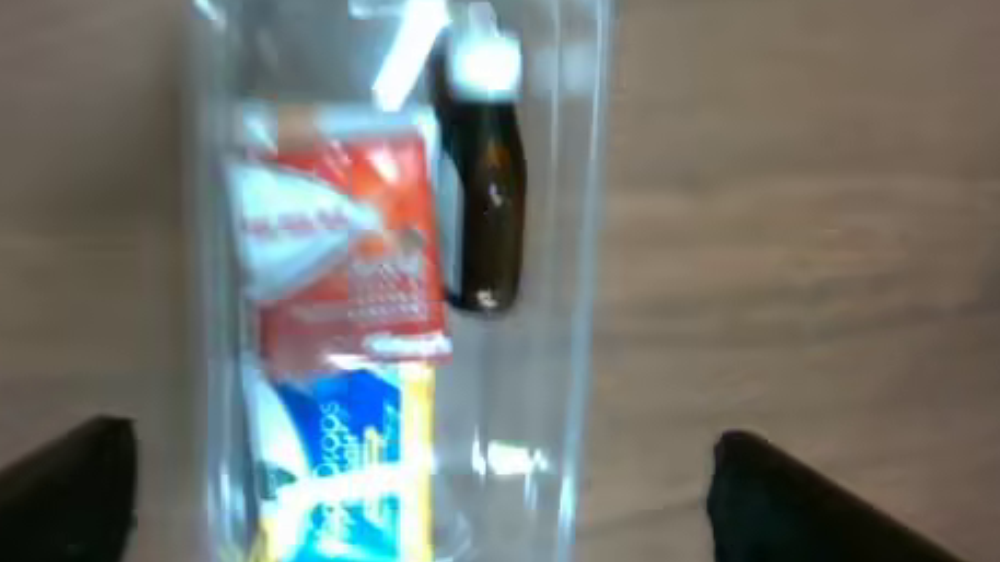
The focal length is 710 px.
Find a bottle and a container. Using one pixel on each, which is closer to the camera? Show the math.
Bottle: pixel (478, 90), depth ≈ 27.6 cm
Container: pixel (322, 5), depth ≈ 30.5 cm
Depths: 27.6 < 30.5
Answer: bottle
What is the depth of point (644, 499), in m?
0.387
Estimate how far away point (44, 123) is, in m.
0.301
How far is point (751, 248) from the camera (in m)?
0.361
